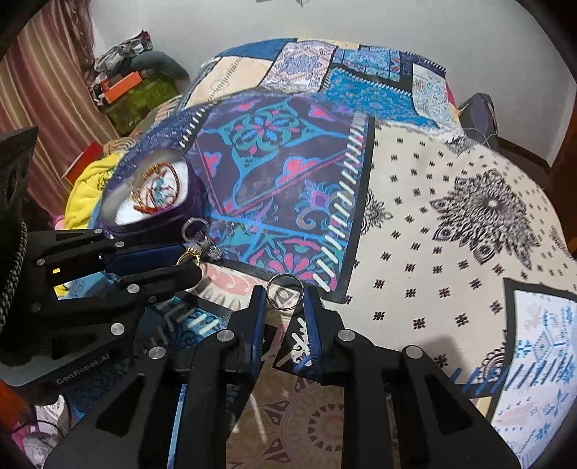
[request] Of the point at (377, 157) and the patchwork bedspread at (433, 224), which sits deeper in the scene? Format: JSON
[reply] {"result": "point at (377, 157)"}
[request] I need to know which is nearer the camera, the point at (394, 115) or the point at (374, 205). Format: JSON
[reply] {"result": "point at (374, 205)"}
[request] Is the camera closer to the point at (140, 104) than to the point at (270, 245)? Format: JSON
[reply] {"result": false}
